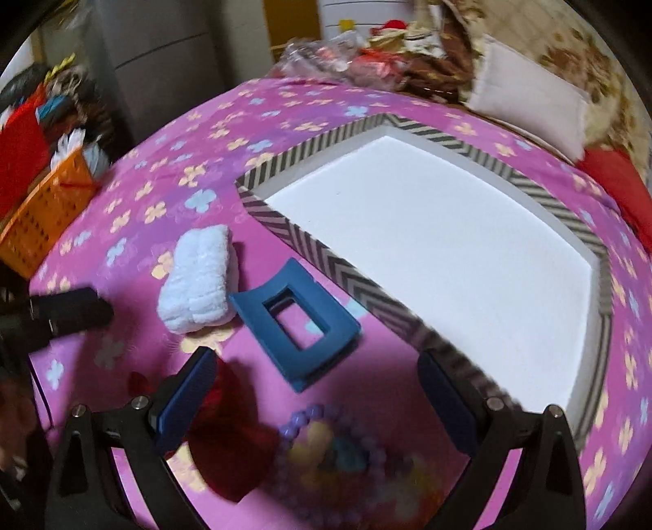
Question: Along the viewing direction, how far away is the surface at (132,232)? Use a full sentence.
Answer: In this image, the depth of the surface at (132,232) is roughly 24.5 centimeters.

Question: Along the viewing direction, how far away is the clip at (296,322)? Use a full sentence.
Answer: In this image, the depth of the clip at (296,322) is roughly 16.0 centimeters.

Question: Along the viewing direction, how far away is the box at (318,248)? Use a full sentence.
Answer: In this image, the depth of the box at (318,248) is roughly 15.2 centimeters.

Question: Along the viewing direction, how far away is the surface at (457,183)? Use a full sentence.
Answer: In this image, the depth of the surface at (457,183) is roughly 22.3 centimeters.

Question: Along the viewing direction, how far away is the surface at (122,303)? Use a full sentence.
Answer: In this image, the depth of the surface at (122,303) is roughly 18.5 centimeters.

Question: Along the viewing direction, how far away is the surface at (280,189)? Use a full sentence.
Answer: In this image, the depth of the surface at (280,189) is roughly 23.7 centimeters.

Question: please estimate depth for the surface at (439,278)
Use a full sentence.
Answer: The surface at (439,278) is at a depth of 16.5 centimeters.

